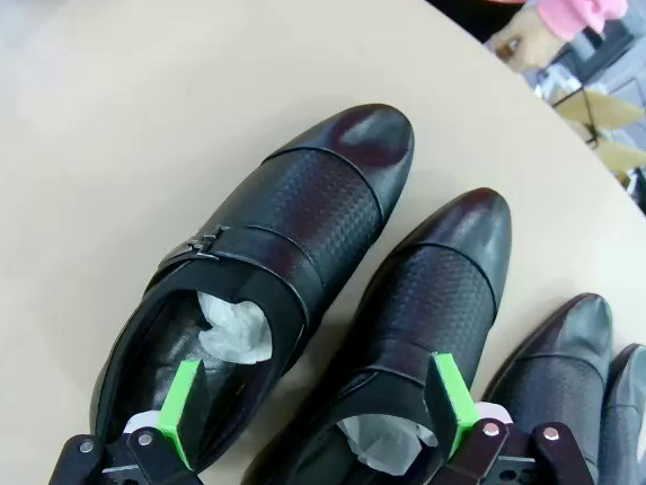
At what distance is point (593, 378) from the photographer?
249 millimetres

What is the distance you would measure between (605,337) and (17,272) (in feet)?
1.467

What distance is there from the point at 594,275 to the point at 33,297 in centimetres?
44.9

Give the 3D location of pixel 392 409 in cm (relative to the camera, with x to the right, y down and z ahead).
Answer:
(3.0, 7.2, 16.4)

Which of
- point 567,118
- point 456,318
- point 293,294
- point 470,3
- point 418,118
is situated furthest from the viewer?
point 567,118

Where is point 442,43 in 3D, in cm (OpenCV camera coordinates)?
(10.5, -17.4, 32.0)

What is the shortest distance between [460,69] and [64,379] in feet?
1.272

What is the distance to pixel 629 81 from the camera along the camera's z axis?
48.97 inches

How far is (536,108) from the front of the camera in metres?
0.328

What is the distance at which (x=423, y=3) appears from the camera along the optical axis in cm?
32.5

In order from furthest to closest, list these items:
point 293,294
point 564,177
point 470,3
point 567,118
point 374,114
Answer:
point 567,118 → point 470,3 → point 564,177 → point 374,114 → point 293,294

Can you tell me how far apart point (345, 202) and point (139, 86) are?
17.9cm

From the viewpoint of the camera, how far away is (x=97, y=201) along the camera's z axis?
0.246 meters

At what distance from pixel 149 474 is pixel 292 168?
17.9 centimetres

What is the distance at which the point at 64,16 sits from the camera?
0.859 feet

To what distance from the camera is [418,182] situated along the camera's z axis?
0.957 feet

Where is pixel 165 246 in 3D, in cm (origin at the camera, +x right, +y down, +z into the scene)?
(-10.2, 0.2, 25.1)

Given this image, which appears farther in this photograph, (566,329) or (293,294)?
(566,329)

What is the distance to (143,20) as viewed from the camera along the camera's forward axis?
274 millimetres

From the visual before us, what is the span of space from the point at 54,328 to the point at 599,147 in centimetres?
143.6

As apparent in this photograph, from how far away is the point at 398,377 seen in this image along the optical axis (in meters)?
0.175

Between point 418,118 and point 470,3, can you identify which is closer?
point 418,118

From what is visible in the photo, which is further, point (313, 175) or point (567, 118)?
point (567, 118)
